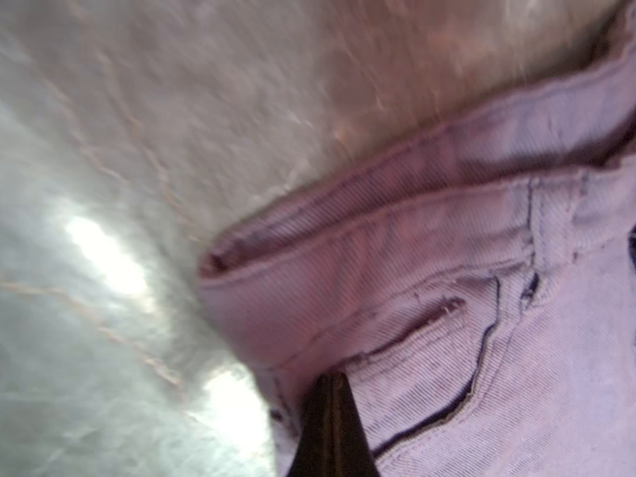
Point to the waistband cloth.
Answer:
(408, 255)

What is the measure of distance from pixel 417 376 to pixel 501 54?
110mm

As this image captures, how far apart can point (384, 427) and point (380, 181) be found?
92 mm

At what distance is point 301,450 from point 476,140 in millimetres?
97

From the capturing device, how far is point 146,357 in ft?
0.269

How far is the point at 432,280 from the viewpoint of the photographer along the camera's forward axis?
0.094 meters

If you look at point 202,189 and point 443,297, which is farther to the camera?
point 443,297

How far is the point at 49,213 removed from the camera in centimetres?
6.7

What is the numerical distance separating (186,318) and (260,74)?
0.067 meters

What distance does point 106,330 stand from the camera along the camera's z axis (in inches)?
3.05

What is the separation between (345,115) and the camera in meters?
0.077

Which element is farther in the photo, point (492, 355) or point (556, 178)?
point (492, 355)

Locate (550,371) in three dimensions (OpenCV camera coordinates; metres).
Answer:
(0.112, 0.059, 0.122)

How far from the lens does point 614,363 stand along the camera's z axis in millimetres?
135

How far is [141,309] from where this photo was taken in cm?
7.8

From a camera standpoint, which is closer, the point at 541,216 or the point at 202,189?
the point at 202,189

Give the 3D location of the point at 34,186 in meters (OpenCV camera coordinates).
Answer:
(-0.065, -0.011, 0.065)

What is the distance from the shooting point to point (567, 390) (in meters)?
0.129
